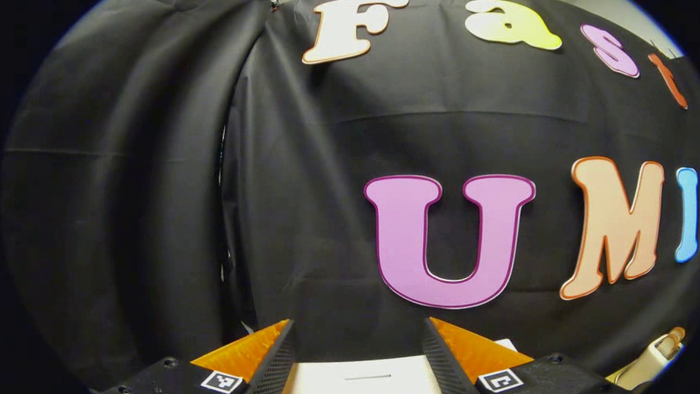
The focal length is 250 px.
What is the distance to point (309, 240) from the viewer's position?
0.523 m

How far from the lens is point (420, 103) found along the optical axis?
1.537 ft

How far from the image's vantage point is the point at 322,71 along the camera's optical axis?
1.795 ft

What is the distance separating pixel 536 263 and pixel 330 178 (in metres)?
0.477

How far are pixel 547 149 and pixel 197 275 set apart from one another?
2.476ft

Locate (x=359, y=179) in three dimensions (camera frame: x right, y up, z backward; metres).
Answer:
(0.020, 0.041, -0.509)

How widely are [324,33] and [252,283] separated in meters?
0.762

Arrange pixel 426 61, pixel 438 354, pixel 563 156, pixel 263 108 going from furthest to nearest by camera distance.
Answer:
pixel 263 108, pixel 426 61, pixel 563 156, pixel 438 354

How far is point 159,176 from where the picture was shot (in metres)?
0.359

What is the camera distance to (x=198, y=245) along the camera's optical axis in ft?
1.388

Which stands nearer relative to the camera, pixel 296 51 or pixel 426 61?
pixel 426 61

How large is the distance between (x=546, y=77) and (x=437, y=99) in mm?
288

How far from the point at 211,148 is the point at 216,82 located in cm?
19.2

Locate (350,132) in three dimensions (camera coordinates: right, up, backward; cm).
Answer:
(0.0, 15.7, -51.8)

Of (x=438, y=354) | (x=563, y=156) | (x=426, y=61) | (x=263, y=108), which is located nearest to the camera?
(x=438, y=354)

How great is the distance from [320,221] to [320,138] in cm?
20.5

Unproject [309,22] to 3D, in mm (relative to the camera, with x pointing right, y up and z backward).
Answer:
(-130, 603, -576)

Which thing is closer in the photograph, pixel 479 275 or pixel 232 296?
pixel 479 275

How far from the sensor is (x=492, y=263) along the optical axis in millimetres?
408

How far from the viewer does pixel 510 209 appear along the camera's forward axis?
0.396 m

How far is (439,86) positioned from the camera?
455 mm

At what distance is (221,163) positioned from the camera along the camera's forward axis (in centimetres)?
49.7

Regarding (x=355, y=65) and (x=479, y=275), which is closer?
(x=479, y=275)
